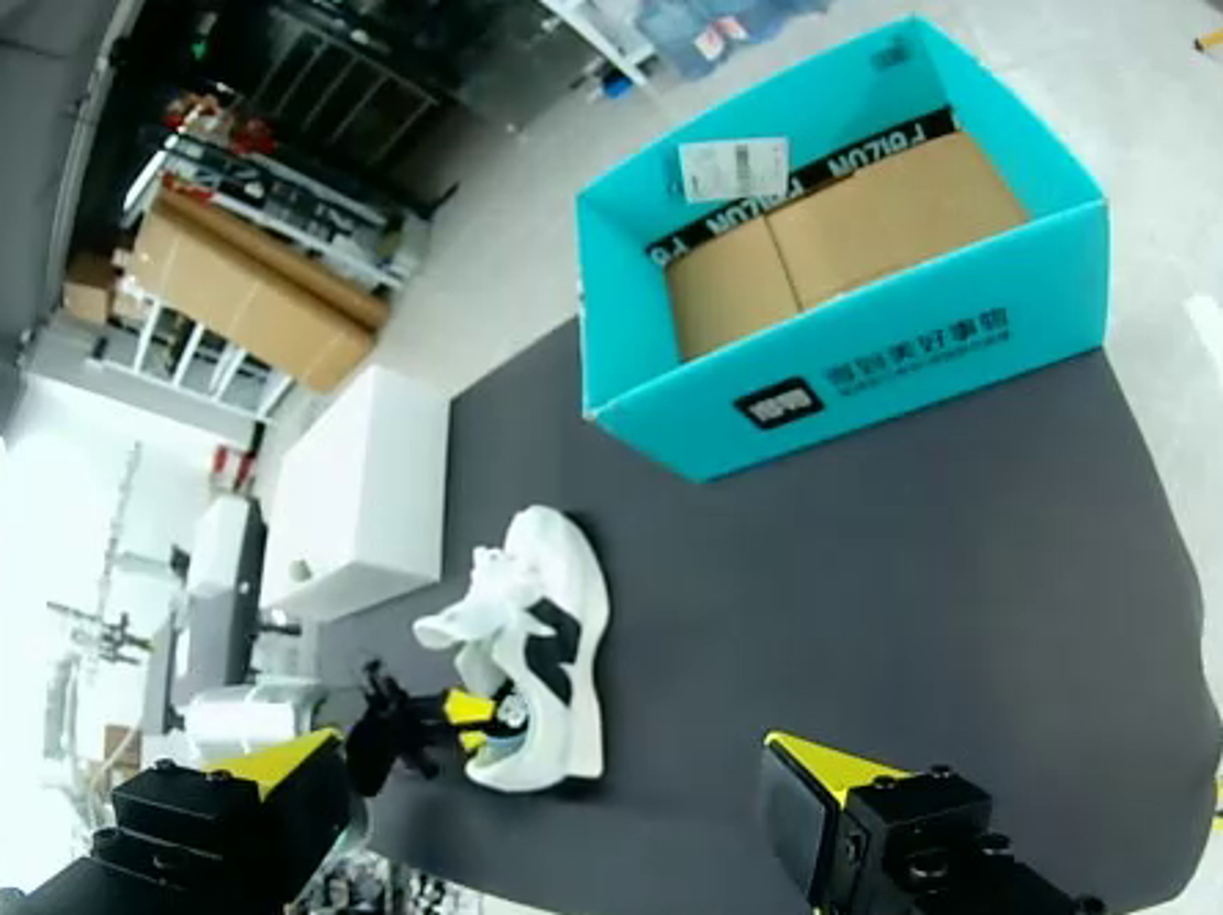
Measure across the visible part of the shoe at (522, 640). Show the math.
True size ≈ 22.8 cm
Edge pixels: (489, 552), (573, 776)
Apparent size = √((573 - 489)² + (776 - 552)²) = 239 px
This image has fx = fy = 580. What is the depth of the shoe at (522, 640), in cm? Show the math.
Depth = focal length × true size / apparent size = 580 × 22.8 / 239 = 55.3 cm
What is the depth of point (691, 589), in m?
0.508
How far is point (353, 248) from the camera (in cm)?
315.5
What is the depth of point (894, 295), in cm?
27.9
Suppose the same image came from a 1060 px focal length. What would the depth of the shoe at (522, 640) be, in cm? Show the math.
Depth = focal length × true size / apparent size = 1060 × 22.8 / 239 = 101.1 cm
